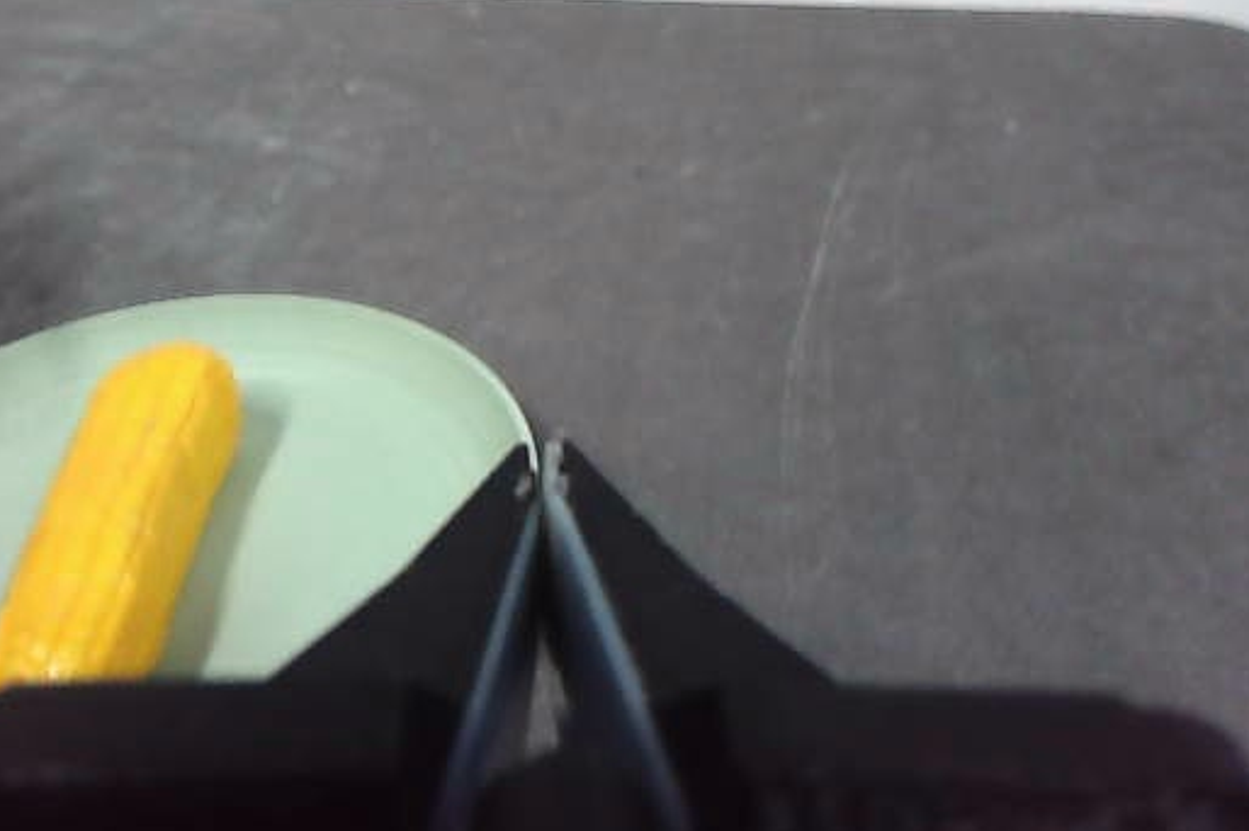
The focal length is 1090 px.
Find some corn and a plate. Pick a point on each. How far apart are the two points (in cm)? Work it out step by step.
Corn: at (120, 516), depth: about 27.1 cm
Plate: at (377, 409), depth: about 35.7 cm
Difference in the image plane: about 5.2 cm
Depth difference = 35.7 - 27.1 = 8.6 cm
Distance = sqrt(difference in the image plane^2 + depth difference^2) = sqrt(5.2^2 + 8.6^2) = 10.0 cm
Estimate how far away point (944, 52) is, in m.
0.67
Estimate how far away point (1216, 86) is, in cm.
61.9
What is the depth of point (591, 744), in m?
0.10
